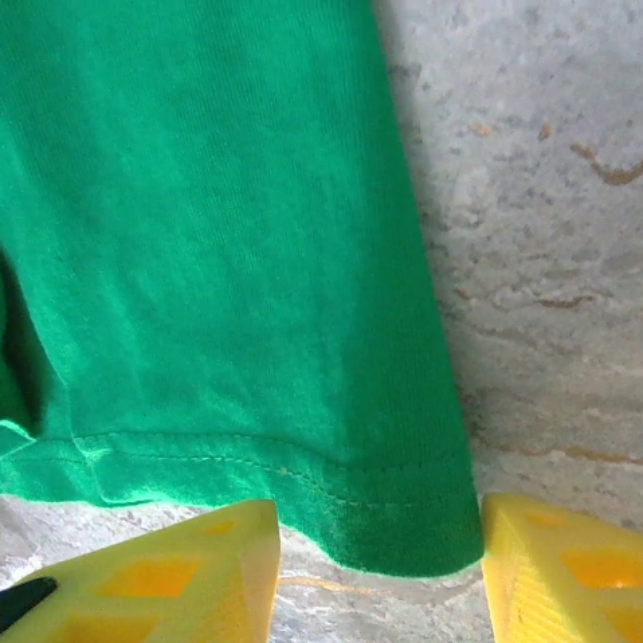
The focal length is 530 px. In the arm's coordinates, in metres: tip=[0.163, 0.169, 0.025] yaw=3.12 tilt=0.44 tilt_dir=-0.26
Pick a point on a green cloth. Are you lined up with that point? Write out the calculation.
Green cloth: at (191, 314)
Spot straight below the gripper: (382, 516)
Error right in the image ≈ -0.046 m
Error up in the image ≈ 0.030 m
Image right, in the arm's axes = (cos(yaw), sin(yaw)) = (cos(3.12), sin(3.12)) = (-1.000, 0.022)
Image up, in the arm's axes = (-sin(yaw), cos(yaw)) = (-0.022, -1.000)
Move = error right * image right + error up * image up = -0.046 * (-1.000, 0.022) + 0.030 * (-0.022, -1.000) = (0.045, -0.031) m
Goal = tip + move = (0.163, 0.169) + (0.045, -0.031) = (0.208, 0.138) m
Distance to move = sqrt(0.045^2 + (-0.031)^2) = 0.055 m
Lined up (within 0.02 m)? 0.055 >= 0.02, so no
